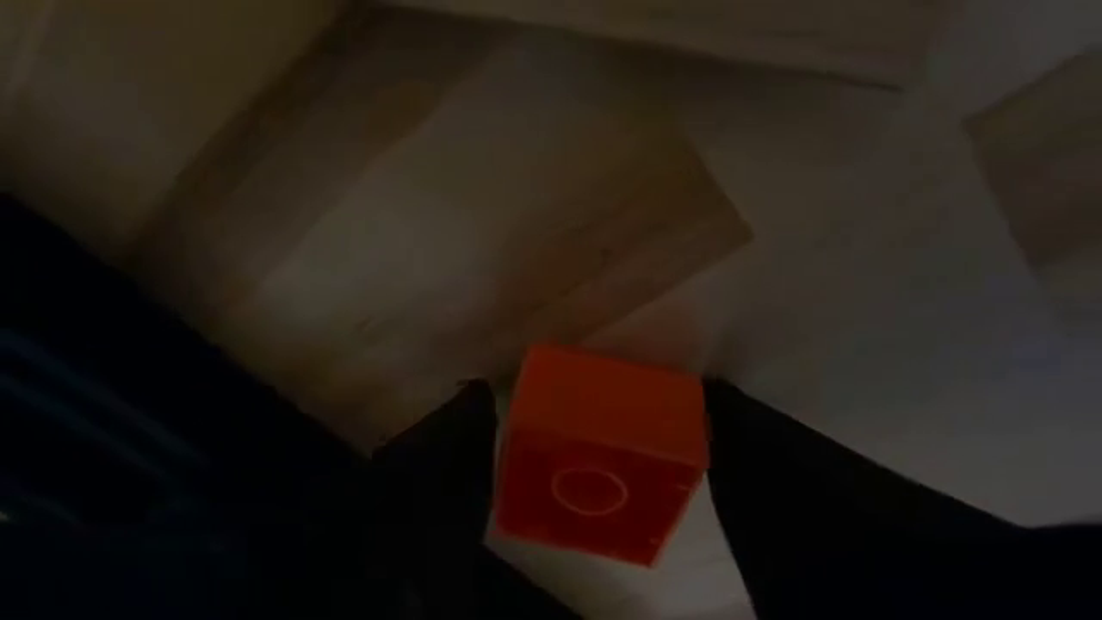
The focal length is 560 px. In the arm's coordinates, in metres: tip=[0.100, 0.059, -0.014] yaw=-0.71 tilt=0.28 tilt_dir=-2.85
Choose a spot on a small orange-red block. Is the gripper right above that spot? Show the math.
Small orange-red block: at (600, 452)
Going straight down, the gripper lands at: (606, 412)
Error right in the picture ~ 0.000 m
Error up in the picture ~ 0.009 m, after correcting for the viewing angle (in raw pixels, the point is below the landing spot)
Picture right, in the arm's axes = (cos(yaw), sin(yaw)) = (cos(-0.71), sin(-0.71)) = (0.758, -0.652)
Picture up, in the arm's axes = (-sin(yaw), cos(yaw)) = (0.652, 0.758)
Move = error right * picture right + error up * picture up = 0.000 * (0.758, -0.652) + 0.009 * (0.652, 0.758) = (0.006, 0.007) m
Target = tip + move = (0.100, 0.059) + (0.006, 0.007) = (0.106, 0.066) m
Length of the move = sqrt(0.006**2 + 0.007**2) = 0.009 m
Lined up (within 0.02 m)? 0.009 < 0.02, so yes
